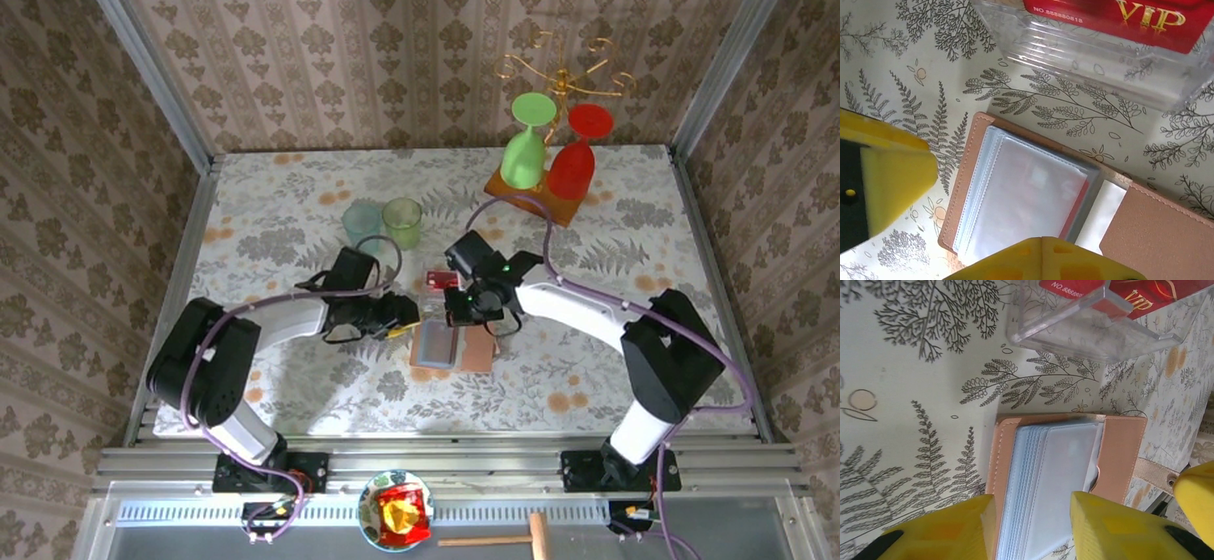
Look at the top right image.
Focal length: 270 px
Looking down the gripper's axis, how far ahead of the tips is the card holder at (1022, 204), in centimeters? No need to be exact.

6

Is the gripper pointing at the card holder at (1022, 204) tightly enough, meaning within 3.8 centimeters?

Yes

